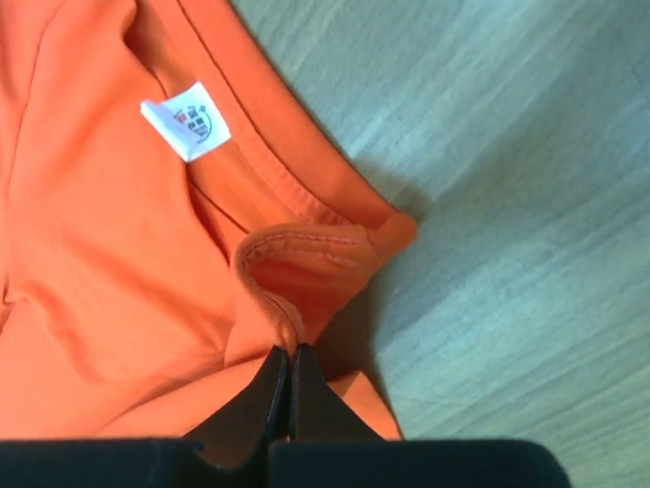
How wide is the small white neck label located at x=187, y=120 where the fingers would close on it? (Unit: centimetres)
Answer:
2.3 centimetres
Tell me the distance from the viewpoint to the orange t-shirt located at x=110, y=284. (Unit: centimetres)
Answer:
26.0 centimetres
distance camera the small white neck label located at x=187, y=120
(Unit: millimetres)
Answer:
189 millimetres
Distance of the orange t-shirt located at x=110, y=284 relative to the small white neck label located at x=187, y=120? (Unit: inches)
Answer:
4.4 inches
